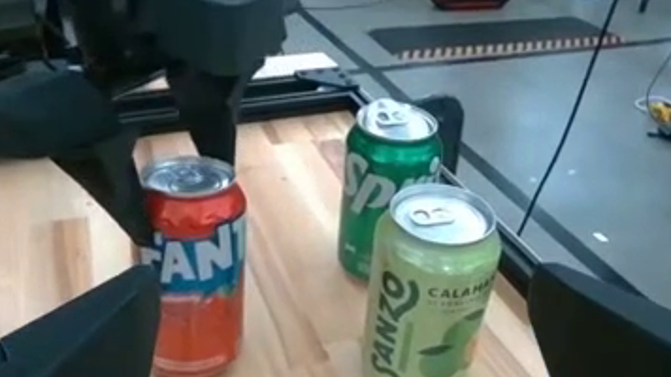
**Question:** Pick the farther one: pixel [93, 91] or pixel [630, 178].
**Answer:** pixel [630, 178]

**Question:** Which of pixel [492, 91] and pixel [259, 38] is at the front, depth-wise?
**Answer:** pixel [259, 38]

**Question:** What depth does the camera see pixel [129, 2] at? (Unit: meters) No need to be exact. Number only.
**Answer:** 0.27

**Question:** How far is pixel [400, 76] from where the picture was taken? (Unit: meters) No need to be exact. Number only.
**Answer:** 2.92

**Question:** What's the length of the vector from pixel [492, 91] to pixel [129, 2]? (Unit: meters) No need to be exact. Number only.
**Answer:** 2.71

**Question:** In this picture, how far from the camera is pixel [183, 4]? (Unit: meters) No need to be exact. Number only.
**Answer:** 0.26

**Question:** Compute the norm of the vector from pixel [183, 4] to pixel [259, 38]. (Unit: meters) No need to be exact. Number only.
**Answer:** 0.04

